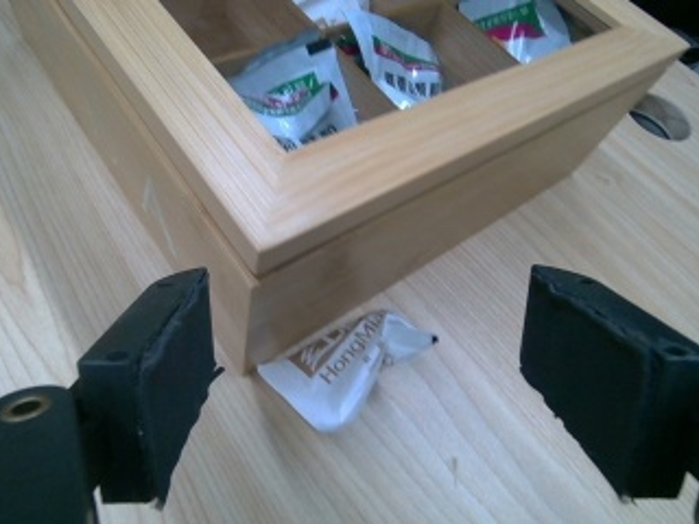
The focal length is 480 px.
Q1. If I'm looking through this camera, how far away is the box at (357,206)? No need to be exact. Use a full sentence.
A1. Judging by eye, the box at (357,206) is 5 inches from the camera.

Q2. What's the distance from my viewpoint to the spot at pixel (282,36)? No need to be exact. Use a full sentence.
A2. The estimated depth of the spot at pixel (282,36) from the camera is 8 inches.

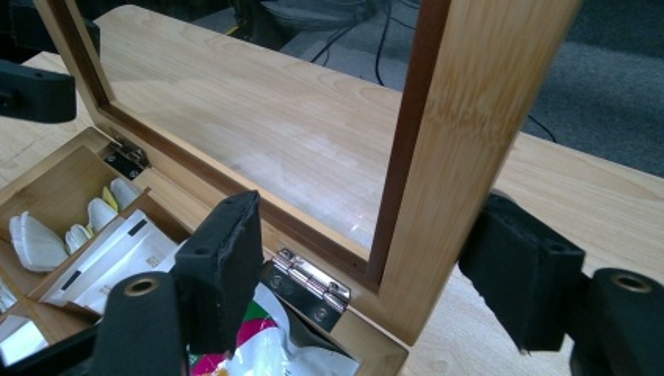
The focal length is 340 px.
Q3. If I'm looking through this camera, how far away is the spot at pixel (245,57)? No need to be exact. Use a full sentence.
A3. Judging by eye, the spot at pixel (245,57) is 14 inches from the camera.

Q4. What's the distance from my viewpoint to the spot at pixel (137,174)? No need to be exact. Use a full sentence.
A4. The estimated depth of the spot at pixel (137,174) from the camera is 7 inches.

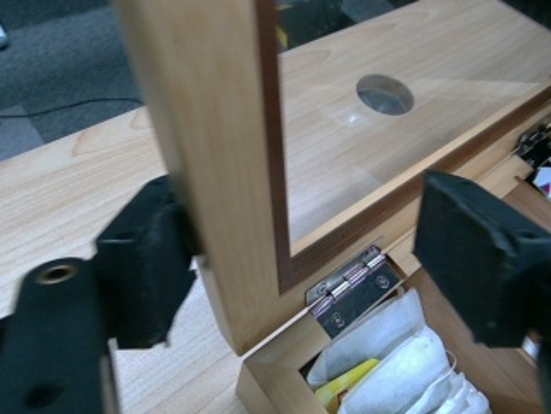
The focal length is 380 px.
Q5. If I'm looking through this camera, how far away is the hinge at (350,288)? No need to be exact. Use a full sentence.
A5. Judging by eye, the hinge at (350,288) is 5 inches from the camera.

Q6. What's the distance from my viewpoint to the spot at pixel (429,131)? No need to be exact. Use a full sentence.
A6. The estimated depth of the spot at pixel (429,131) from the camera is 12 inches.

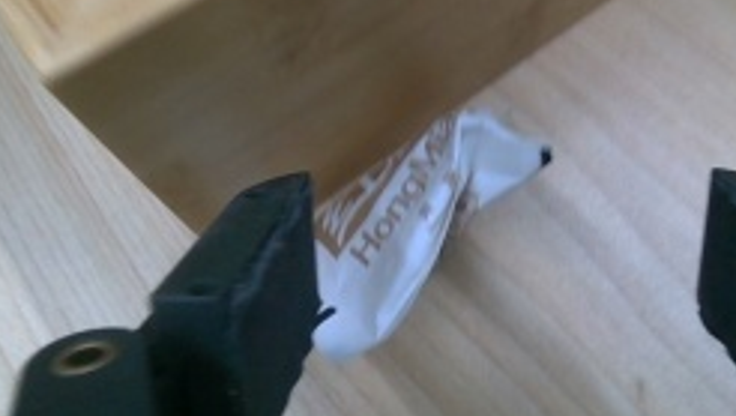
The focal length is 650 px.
Q7. If I'm looking through this camera, how far away is the spot at pixel (357,405)? No need to be exact. Use a full sentence.
A7. Judging by eye, the spot at pixel (357,405) is 5 inches from the camera.

Q8. What's the distance from my viewpoint to the white tea sachet at (411,225)? No need to be exact. Use a full sentence.
A8. The estimated depth of the white tea sachet at (411,225) from the camera is 5 inches.

